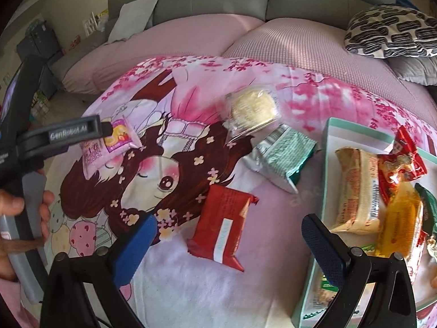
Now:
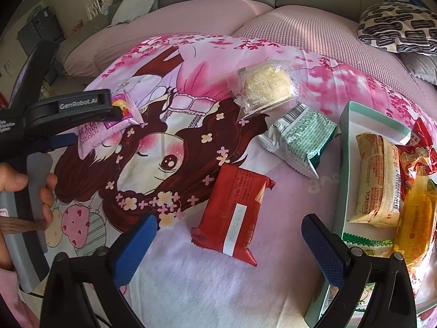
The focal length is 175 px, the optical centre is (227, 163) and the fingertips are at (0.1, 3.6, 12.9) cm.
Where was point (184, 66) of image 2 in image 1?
[177, 91]
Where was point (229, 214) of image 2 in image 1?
[217, 227]
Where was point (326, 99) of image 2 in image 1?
[309, 116]
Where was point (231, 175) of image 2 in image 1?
[219, 194]
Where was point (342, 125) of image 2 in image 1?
[323, 141]
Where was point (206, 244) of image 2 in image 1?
[199, 253]
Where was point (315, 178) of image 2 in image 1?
[295, 193]
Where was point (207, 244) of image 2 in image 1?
[201, 253]
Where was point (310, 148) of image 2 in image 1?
[289, 166]
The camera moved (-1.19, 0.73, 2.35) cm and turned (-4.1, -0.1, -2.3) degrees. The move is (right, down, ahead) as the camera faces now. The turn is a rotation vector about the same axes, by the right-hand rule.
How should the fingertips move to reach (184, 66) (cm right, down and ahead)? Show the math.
Same point in image 1: (177, 91)
Lens distortion: too large to triangulate
Depth by eye ~ 25.1 cm
Right of the camera ~ -7.1 cm
Down from the camera ~ -15.9 cm
From the fingertips = (right, down, depth) - fingertips = (-7.1, -15.9, 25.1) - (0.1, 3.6, 12.9) = (-7.2, -19.5, 12.2) cm
Between the fingers? no
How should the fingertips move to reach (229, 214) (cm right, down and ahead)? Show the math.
Same point in image 1: (217, 227)
Lens distortion: small
Corrected for the turn = (217, 227) rotated by (4.1, 0.1, 2.3) degrees = (215, 213)
Disparity in x = 215 - 229 = -14 px
Pixels from centre = 215 - 227 = -12 px
Depth = (focal length * move right - pixels from centre * move ahead) / disparity = (175 * (-1.19) - (-12) * 2.35) / (-14) = (-208.25 - (-28.2)) / (-14) = -180.05 / (-14) = 12.9 cm
Right of the camera = (x - centre x) * depth / focal length = (229 - 227) * 12.9 / 175 = 0.1 cm
Down from the camera = (y - centre y) * depth / focal length = (214 - 163) * 12.9 / 175 = 3.8 cm
From the fingertips = (right, down, depth) - fingertips = (0.1, 3.8, 12.9) - (0.1, 3.6, 12.9) = (0.0, 0.2, 0.0) cm
Between the fingers? yes
